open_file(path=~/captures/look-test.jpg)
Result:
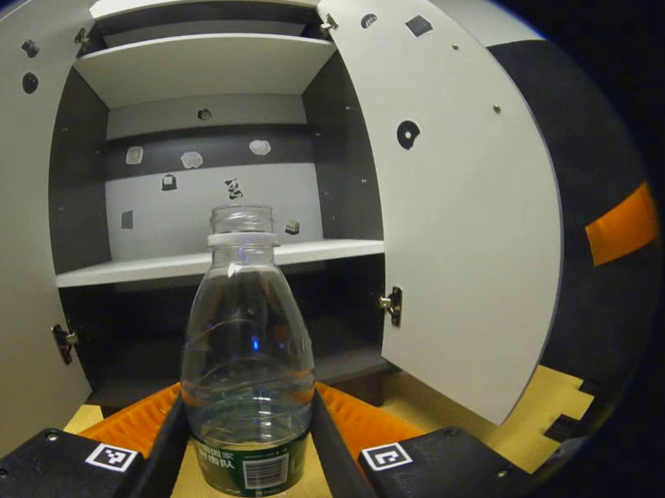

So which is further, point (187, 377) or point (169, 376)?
Point (169, 376)
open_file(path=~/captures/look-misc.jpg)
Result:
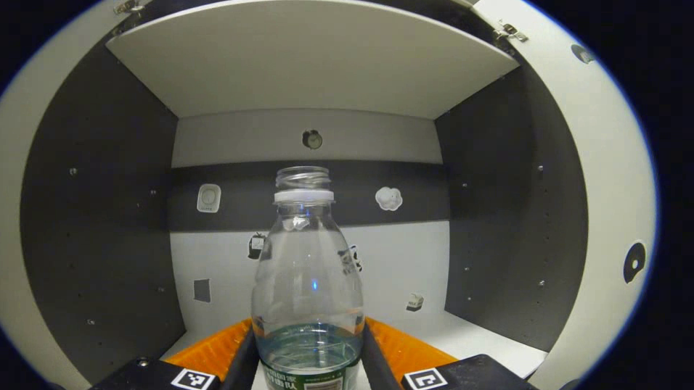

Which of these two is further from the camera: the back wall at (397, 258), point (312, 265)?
The back wall at (397, 258)
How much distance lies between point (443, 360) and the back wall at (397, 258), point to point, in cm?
29.0 centimeters
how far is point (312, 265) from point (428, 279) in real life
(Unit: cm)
34.2 centimeters
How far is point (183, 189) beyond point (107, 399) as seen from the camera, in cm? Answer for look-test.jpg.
28.7 centimeters
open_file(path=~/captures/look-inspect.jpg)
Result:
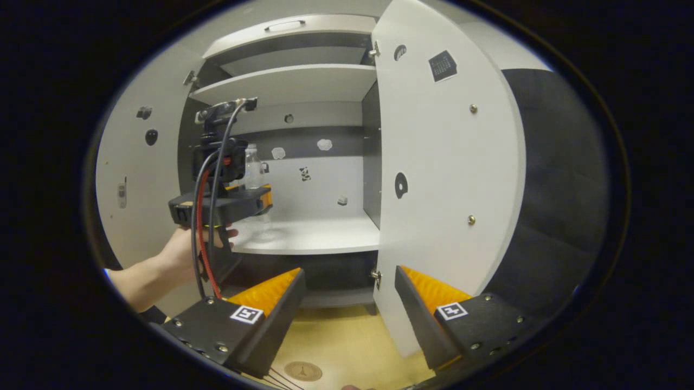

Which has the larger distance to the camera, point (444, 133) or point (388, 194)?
Point (388, 194)
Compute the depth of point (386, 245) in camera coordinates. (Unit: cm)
34.3 centimeters
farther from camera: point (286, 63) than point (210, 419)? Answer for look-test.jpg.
Yes
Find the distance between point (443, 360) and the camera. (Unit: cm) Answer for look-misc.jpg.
7.3 centimeters
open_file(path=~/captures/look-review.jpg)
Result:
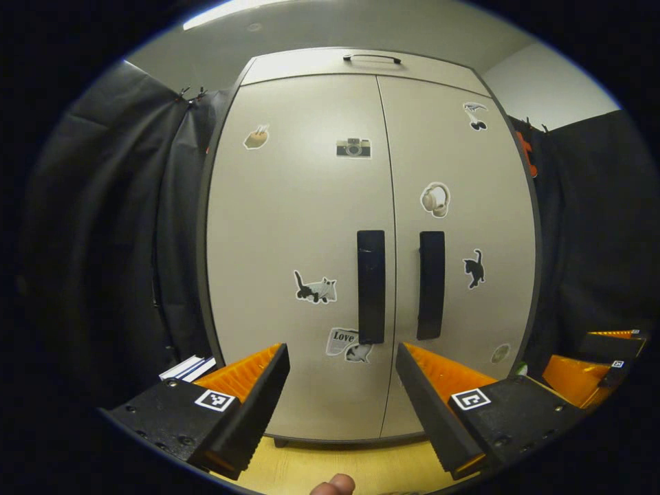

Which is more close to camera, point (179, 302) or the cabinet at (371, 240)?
The cabinet at (371, 240)
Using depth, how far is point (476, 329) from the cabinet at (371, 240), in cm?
19.6 centimeters
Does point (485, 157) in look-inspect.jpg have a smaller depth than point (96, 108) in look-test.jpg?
Yes
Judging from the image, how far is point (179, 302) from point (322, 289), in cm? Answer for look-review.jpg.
62.5 centimeters
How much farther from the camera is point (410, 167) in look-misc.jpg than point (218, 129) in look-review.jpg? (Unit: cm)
16.1 centimeters
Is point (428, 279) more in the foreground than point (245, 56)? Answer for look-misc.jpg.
No
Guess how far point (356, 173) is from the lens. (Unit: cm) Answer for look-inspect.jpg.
63.7 centimeters
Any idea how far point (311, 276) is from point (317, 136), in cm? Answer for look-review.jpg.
19.2 centimeters
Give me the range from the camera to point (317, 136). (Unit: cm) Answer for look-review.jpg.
24.2 centimeters
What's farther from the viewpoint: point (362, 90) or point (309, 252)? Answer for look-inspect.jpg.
Point (362, 90)
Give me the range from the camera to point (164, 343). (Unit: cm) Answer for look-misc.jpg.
17.2 centimeters
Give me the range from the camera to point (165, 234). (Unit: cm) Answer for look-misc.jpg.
25.2 centimeters
